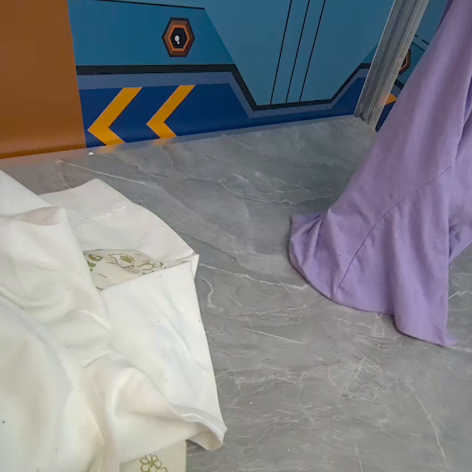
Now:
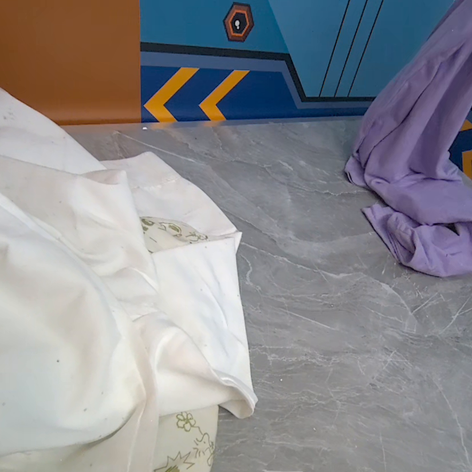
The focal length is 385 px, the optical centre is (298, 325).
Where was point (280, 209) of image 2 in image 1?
[238, 225]
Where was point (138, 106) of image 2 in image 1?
[82, 131]
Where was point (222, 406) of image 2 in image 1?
[190, 441]
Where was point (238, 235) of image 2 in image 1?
[195, 257]
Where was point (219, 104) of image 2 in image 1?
[167, 121]
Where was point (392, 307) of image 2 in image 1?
[359, 313]
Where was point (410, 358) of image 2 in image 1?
[380, 363]
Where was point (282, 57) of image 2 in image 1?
[227, 68]
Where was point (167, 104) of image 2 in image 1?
[112, 126]
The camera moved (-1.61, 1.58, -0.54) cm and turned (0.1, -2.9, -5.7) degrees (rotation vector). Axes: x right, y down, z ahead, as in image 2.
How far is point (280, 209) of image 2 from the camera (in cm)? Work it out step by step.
Same point in image 1: (238, 225)
Lens distortion: small, but non-square pixels can throw off triangulation
Depth ≈ 50.3 cm
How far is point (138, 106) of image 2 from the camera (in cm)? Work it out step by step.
Same point in image 1: (82, 131)
Lens distortion: small, but non-square pixels can throw off triangulation
Depth ≈ 53.2 cm
